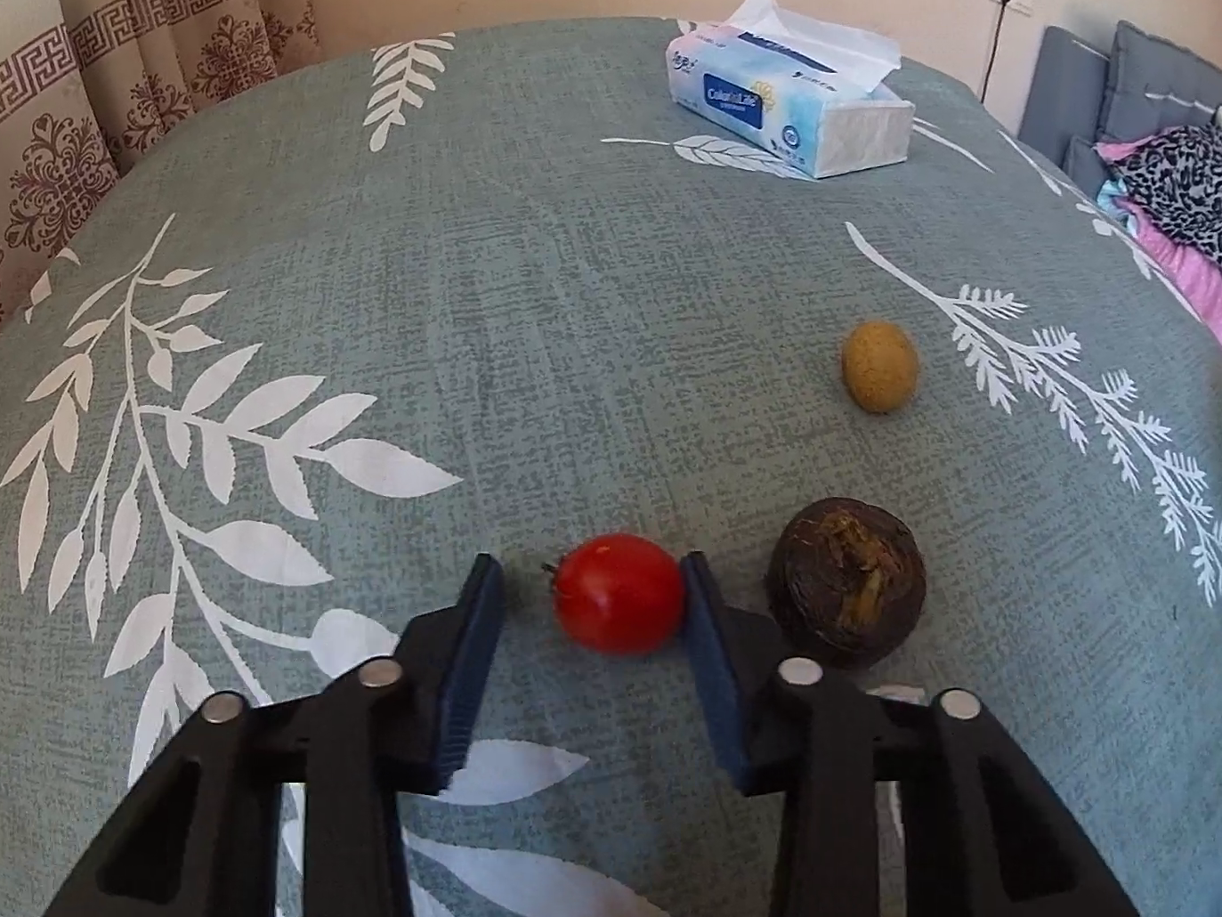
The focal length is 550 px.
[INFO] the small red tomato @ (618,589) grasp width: 2.7 cm
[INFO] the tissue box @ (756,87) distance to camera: 23.1 cm
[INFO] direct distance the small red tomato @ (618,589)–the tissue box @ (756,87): 25.3 cm
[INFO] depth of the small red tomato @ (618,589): 10.6 cm
